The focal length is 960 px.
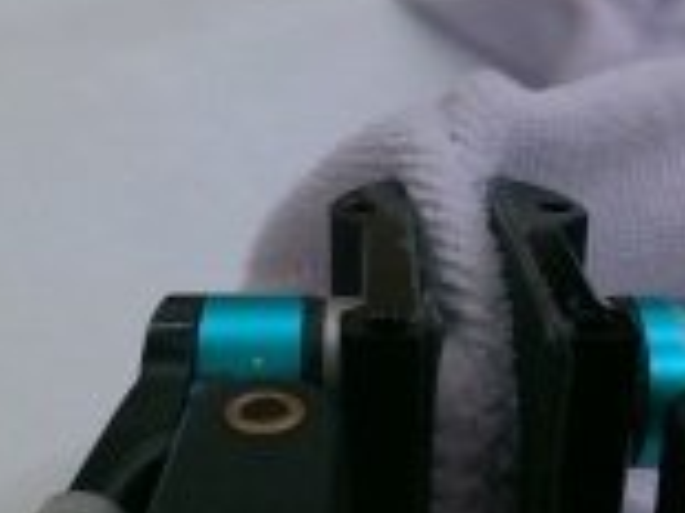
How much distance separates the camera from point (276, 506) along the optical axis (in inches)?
2.40

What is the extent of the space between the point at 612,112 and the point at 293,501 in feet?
0.35

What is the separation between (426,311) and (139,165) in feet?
0.58

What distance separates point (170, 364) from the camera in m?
0.08

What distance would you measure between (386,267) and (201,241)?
15.2 centimetres

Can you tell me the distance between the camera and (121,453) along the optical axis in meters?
0.07

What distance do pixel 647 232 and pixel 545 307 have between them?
85mm

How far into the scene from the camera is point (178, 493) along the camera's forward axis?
0.06m

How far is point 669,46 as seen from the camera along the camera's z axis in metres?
0.26

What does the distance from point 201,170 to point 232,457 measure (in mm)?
192

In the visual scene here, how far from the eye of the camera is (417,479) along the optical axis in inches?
3.19

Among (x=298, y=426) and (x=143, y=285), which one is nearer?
(x=298, y=426)

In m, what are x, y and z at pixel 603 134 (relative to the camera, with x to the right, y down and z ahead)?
(0.041, -0.019, 0.151)

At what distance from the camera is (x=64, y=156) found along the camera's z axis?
0.813 ft

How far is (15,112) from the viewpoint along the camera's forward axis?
25.6 cm

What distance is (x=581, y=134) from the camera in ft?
0.49

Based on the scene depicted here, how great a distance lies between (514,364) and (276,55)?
21.5cm

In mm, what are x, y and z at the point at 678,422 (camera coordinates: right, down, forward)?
(24, 12, 70)

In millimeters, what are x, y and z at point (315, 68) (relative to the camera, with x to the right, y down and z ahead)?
(-8, -57, 287)
